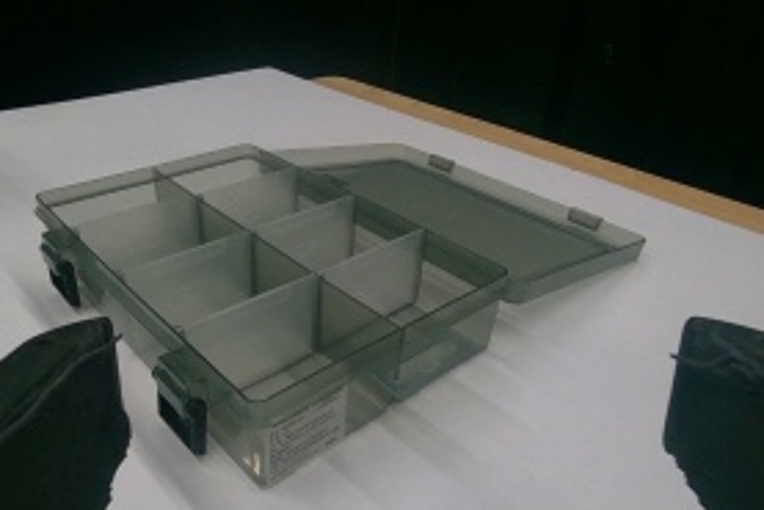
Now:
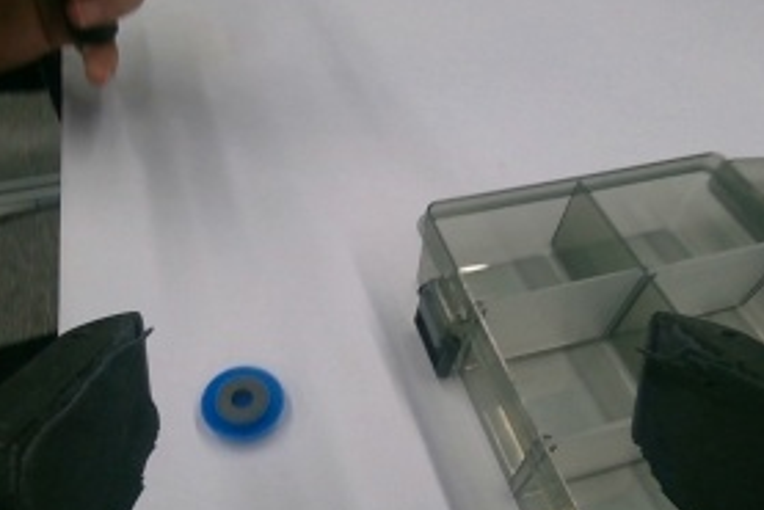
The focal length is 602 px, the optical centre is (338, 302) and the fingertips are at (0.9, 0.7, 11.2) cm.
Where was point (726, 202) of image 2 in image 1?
[279, 177]
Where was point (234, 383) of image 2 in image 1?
out of view
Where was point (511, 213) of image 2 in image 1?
[113, 198]
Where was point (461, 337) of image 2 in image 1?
[70, 259]
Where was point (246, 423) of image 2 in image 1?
out of view
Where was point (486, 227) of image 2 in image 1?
[96, 208]
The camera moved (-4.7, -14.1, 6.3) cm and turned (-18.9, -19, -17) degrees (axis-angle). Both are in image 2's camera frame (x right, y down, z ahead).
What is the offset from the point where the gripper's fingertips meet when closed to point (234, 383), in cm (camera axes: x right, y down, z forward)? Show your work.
Match in image 1: out of view, so can't triangulate
Estimated depth ≈ 21.4 cm
Right of the camera = (x - centre x) × depth / focal length = (234 - 338) × 21.4 / 602 = -3.7 cm
Down from the camera = (y - centre y) × depth / focal length = (383 - 302) × 21.4 / 602 = 2.9 cm
From the fingertips = (right, down, depth) - fingertips = (-3.7, 2.9, 21.4) - (0.9, 0.7, 11.2) = (-4.6, 2.2, 10.2) cm
Would closing now pinch that exact spot? no
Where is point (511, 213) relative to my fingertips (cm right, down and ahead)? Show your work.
Match in image 1: (113, 198)
Lens distortion: small
Without the rotation = (113, 198) rotated by (18.9, 19, 17) degrees = (380, -52)
Shift in y = -52 - 213 = -265 px
Pixels from centre = -52 - 302 = -354 px
Depth = (focal length × move down - pixels from centre × move ahead) / shift = (602 × (-14.1) - (-354) × 6.3) / (-265) = (-8488.2 - (-2230.2)) / (-265) = -6258 / (-265) = 23.6 cm
Right of the camera = (x - centre x) × depth / focal length = (511 - 338) × 23.6 / 602 = 6.8 cm
Down from the camera = (y - centre y) × depth / focal length = (213 - 302) × 23.6 / 602 = -3.5 cm
From the fingertips = (right, down, depth) - fingertips = (6.8, -3.5, 23.6) - (0.9, 0.7, 11.2) = (5.9, -4.2, 12.4) cm
Would closing now pinch that exact spot? no
